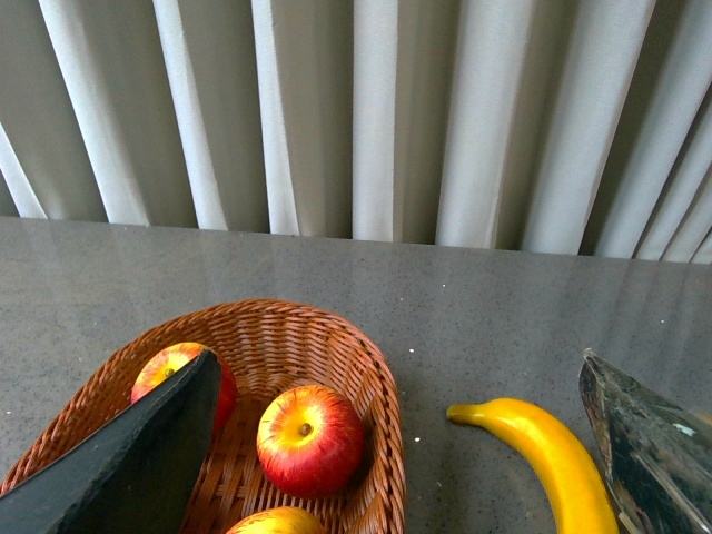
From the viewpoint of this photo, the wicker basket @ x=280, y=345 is 411 mm away.
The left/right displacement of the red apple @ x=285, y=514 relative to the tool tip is 46 mm left.
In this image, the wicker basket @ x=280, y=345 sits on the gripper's left.
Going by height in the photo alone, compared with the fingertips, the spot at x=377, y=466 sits lower.
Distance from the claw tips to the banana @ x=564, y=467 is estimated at 271 mm.
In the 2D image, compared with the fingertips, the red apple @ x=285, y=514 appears lower.
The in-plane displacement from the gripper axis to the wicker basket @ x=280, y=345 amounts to 77 mm left and 194 mm down.
